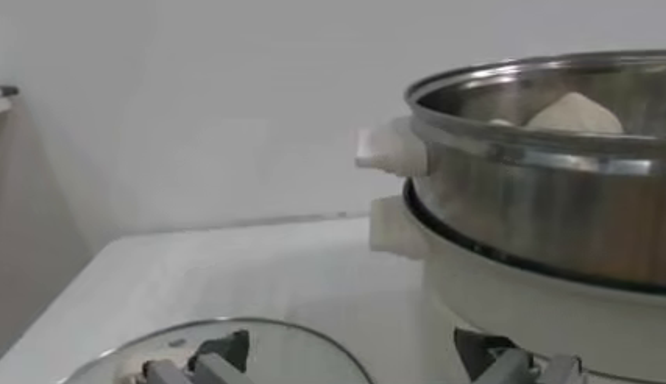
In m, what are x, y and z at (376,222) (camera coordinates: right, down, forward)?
(0.032, 0.023, 0.379)

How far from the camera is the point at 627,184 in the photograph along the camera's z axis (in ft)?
0.723

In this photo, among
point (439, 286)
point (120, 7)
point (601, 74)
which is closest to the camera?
point (439, 286)

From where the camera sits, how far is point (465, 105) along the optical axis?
0.435 meters

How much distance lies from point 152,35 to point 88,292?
0.320 metres

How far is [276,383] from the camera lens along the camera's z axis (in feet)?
1.339

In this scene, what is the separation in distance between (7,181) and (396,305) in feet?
1.852

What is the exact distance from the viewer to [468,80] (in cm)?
43.5

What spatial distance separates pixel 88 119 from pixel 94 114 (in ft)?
0.037

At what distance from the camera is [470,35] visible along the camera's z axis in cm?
64.6

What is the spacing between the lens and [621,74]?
1.445ft

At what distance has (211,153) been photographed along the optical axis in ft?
2.274

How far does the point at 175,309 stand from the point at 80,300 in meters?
0.123

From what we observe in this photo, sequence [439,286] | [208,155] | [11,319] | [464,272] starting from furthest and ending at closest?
[11,319]
[208,155]
[439,286]
[464,272]

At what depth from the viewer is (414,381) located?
0.402 metres

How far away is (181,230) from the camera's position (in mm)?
725

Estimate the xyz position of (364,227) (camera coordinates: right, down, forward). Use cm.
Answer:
(4.1, 4.8, 68.6)

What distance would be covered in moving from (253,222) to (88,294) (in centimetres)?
23.7

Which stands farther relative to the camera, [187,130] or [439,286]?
[187,130]

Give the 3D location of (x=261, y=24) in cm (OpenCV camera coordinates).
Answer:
(-8.9, -20.5, 63.8)

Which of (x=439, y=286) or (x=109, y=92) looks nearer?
(x=439, y=286)

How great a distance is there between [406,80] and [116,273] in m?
0.435

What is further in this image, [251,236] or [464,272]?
[251,236]
